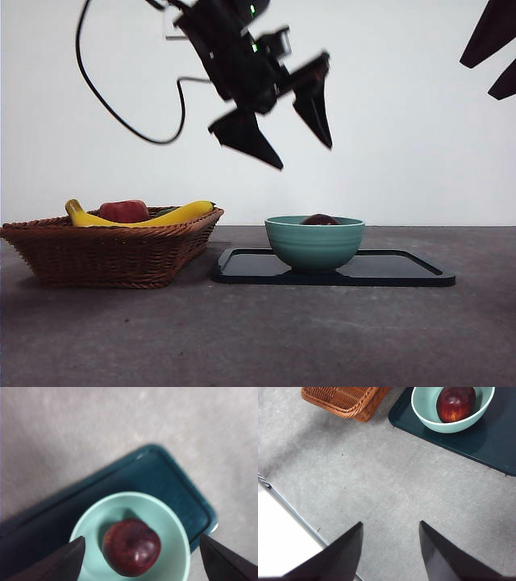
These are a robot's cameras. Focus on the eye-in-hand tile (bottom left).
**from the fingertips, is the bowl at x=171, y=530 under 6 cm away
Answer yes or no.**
No

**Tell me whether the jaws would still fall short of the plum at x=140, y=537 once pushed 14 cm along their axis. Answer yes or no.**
No

